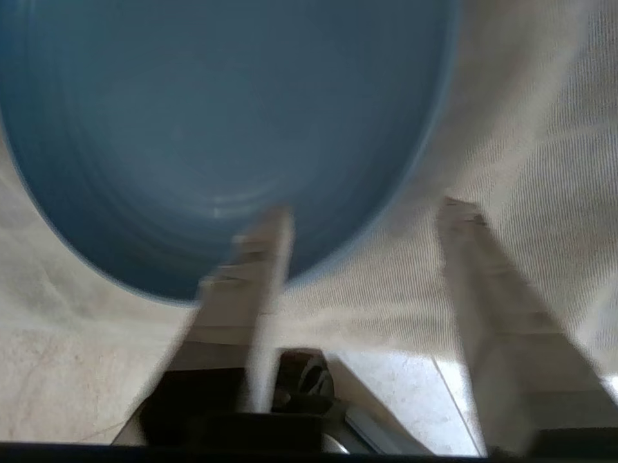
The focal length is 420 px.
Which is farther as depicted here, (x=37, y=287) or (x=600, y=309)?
(x=37, y=287)

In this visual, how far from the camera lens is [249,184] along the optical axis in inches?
6.90

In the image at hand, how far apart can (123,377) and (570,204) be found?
897 millimetres

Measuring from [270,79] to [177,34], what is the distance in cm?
5.1

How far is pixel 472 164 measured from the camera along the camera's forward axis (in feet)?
0.444

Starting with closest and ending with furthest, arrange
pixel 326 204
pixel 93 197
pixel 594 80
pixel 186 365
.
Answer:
1. pixel 186 365
2. pixel 594 80
3. pixel 326 204
4. pixel 93 197

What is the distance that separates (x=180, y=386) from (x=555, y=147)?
0.127 meters

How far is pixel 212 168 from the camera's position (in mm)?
183

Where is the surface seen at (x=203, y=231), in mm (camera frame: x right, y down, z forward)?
(-46, 0, 186)

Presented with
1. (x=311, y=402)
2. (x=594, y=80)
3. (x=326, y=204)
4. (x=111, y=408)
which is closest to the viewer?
(x=594, y=80)

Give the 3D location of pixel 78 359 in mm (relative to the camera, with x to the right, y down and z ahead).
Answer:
(-480, 268, 886)

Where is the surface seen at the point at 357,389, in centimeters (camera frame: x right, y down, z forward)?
(7.7, 24.9, 64.8)

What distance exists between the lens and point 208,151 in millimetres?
183

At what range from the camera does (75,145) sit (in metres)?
0.201

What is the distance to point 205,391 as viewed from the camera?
7.1cm

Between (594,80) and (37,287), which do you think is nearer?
(594,80)

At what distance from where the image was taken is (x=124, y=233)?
7.61 inches

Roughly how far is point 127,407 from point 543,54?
93.5 centimetres

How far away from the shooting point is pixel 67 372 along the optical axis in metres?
0.897

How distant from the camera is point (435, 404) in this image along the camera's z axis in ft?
1.989

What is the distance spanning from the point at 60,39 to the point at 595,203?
0.231 m

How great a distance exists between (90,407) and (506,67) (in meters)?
0.997

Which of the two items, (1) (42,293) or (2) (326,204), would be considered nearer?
(2) (326,204)
